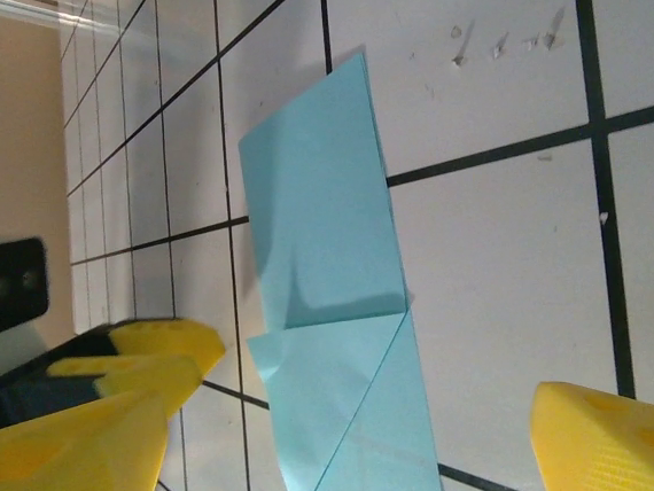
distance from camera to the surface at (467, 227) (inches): 5.5
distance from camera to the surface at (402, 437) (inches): 6.5
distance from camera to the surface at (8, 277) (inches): 8.5
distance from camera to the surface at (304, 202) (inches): 8.1
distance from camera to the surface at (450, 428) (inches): 5.8
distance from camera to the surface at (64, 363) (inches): 8.2
